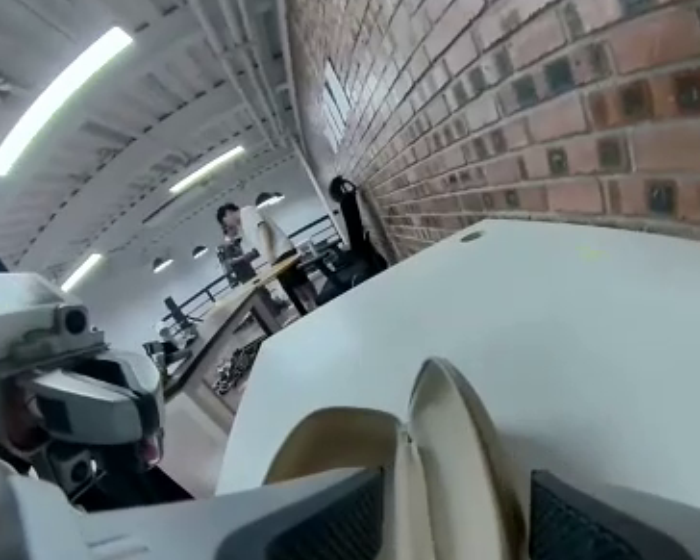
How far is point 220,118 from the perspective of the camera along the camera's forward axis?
3488mm

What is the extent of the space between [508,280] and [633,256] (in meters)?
0.157

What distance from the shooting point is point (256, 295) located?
1.865m

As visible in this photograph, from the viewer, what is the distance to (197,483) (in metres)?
1.488

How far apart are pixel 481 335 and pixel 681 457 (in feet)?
0.667

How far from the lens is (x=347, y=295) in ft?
2.064

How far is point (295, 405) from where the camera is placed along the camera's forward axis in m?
0.339

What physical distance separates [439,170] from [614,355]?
749 mm

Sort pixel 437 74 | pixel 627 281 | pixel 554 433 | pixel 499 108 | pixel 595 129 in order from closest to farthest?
pixel 554 433 < pixel 627 281 < pixel 595 129 < pixel 499 108 < pixel 437 74

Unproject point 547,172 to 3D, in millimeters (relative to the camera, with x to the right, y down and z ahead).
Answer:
(301, -190, 395)

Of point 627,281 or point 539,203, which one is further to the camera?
point 539,203

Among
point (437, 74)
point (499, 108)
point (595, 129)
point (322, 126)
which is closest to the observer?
point (595, 129)

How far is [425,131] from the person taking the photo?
0.766 metres

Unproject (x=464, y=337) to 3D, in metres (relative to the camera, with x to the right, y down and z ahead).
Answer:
(0.114, 0.058, 0.276)

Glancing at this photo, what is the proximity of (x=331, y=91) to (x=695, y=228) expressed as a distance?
1.757m

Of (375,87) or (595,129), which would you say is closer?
(595,129)

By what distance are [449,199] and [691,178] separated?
0.676m

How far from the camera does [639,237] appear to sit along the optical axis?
0.816ft

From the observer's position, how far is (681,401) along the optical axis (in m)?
0.087

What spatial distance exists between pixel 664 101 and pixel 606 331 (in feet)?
0.846

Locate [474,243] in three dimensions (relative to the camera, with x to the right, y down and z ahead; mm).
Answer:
(231, -76, 527)

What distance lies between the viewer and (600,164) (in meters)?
0.284

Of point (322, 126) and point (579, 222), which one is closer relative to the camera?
point (579, 222)
